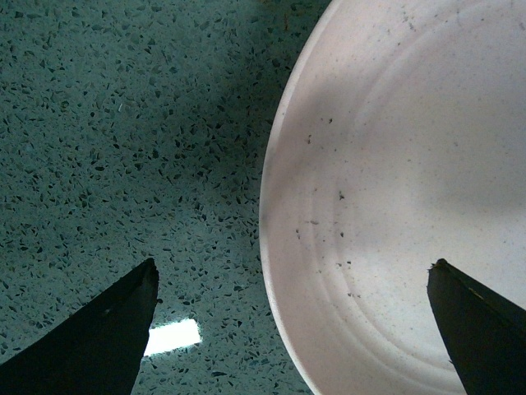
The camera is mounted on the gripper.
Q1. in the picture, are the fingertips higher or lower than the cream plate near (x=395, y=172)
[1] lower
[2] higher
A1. 1

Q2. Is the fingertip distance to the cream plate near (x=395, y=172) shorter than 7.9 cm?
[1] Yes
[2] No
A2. 1

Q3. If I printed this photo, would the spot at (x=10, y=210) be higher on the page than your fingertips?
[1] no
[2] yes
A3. 2

